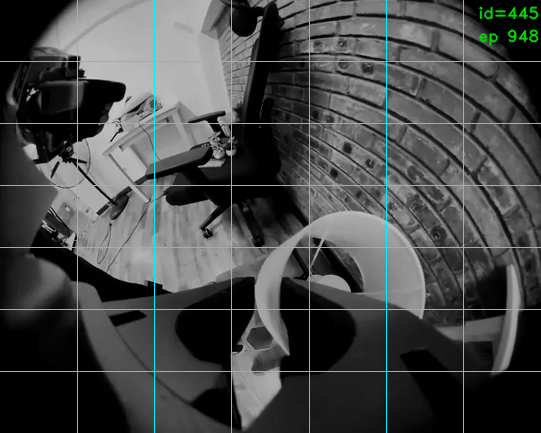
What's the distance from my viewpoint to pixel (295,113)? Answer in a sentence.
I'd estimate 46.8 centimeters.
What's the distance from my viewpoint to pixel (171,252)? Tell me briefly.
Somewhere near 85.7 centimeters.
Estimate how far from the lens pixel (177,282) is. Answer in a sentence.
I'd say 73.4 centimeters.
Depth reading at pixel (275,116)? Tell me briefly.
Estimated at 60.1 centimeters.
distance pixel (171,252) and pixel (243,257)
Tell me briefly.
Close to 60.4 centimeters.
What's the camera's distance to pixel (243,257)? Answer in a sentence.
I'd say 82.0 centimeters.
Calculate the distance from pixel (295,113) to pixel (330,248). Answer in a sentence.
It comes to 70.8 centimeters.
